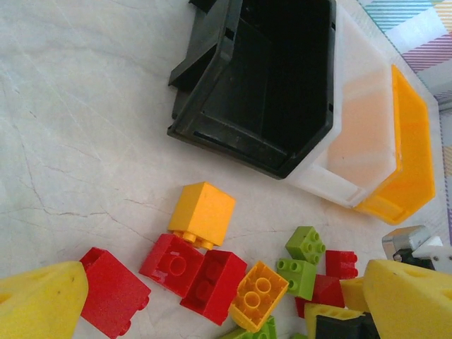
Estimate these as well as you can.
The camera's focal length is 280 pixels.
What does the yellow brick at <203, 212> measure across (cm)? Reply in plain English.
About 4.2 cm.

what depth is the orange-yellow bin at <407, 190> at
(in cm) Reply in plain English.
I'd estimate 38.4 cm.

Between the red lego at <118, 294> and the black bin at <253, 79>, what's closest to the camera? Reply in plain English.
The red lego is closer.

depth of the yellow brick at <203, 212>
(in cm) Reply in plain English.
I'd estimate 19.8 cm.

